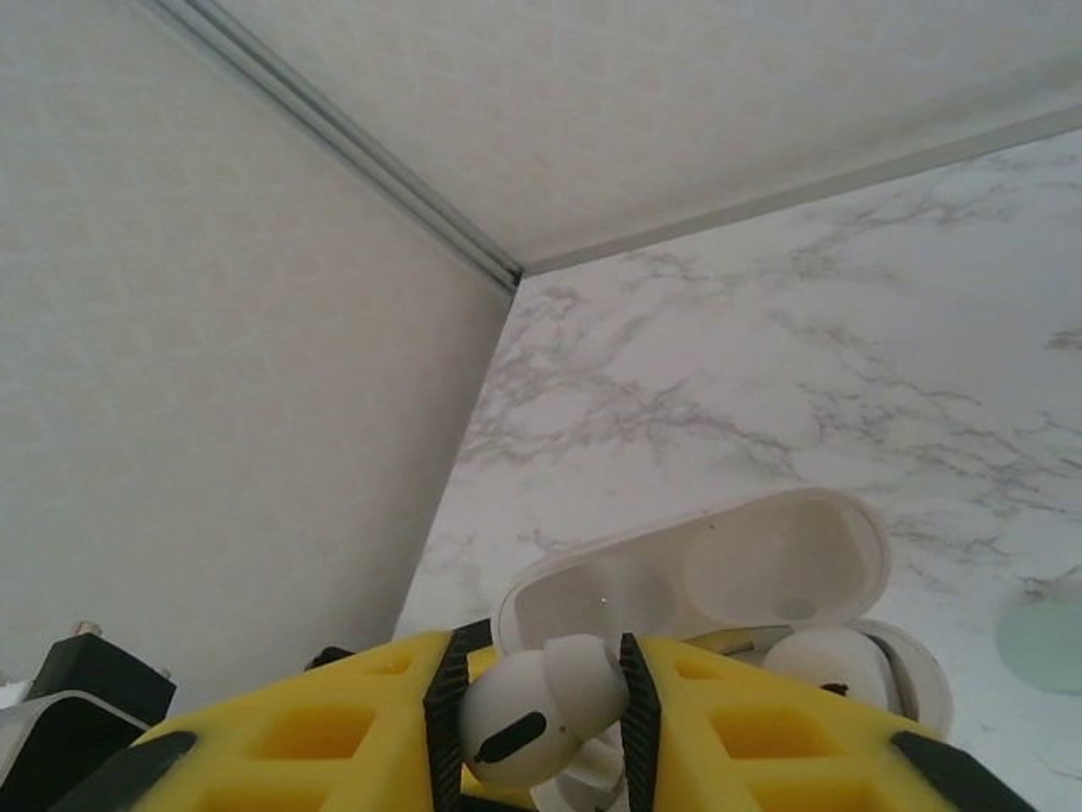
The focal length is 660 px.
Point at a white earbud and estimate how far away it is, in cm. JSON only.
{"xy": [836, 658], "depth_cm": 8.5}
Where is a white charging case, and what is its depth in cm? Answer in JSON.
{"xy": [798, 559], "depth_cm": 9.4}
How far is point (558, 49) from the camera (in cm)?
55.3
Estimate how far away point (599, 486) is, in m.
0.594
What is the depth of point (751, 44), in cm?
49.9
